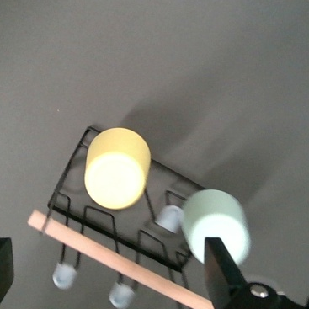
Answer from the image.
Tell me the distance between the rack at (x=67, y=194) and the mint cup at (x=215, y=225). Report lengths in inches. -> 8.9 inches.
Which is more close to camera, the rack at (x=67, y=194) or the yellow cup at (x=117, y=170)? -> The yellow cup.
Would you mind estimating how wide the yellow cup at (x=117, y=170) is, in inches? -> 2.4 inches.
